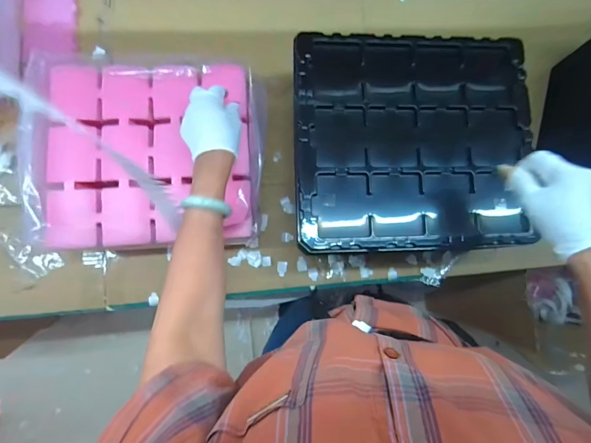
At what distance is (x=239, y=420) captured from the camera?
25.6 cm

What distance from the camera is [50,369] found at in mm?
1419

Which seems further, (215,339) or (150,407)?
(215,339)

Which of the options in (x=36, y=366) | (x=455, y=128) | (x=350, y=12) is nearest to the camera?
(x=455, y=128)

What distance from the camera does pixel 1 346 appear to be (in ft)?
3.63

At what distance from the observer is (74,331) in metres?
1.46

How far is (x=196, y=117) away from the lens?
48.2 centimetres

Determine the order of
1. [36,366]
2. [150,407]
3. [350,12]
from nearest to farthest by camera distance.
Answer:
[150,407], [350,12], [36,366]

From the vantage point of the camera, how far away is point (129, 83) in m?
0.58

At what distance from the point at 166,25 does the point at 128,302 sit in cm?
57.7

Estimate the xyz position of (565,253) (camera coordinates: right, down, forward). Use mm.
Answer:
(288, 33, 327)

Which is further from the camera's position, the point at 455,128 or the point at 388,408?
the point at 455,128

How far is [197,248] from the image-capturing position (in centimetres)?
41.5

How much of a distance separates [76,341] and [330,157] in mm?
1472

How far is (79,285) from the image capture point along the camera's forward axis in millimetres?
656

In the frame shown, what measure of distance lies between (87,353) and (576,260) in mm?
1684

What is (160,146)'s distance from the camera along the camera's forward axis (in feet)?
1.89

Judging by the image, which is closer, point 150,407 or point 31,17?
point 150,407

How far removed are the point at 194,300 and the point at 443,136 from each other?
0.42 m

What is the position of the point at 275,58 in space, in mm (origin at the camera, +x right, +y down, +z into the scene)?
(-40, -364, 745)

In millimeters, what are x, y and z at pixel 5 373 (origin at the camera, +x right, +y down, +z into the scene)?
(-1107, 588, 1392)

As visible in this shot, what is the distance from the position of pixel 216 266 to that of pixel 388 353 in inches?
9.55

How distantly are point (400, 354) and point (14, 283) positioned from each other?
703 mm
